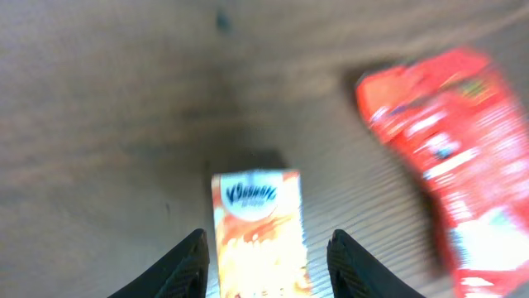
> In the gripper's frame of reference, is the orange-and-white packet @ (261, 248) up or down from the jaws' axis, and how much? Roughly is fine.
down 40 millimeters
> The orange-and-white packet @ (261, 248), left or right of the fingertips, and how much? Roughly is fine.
left 2 millimeters
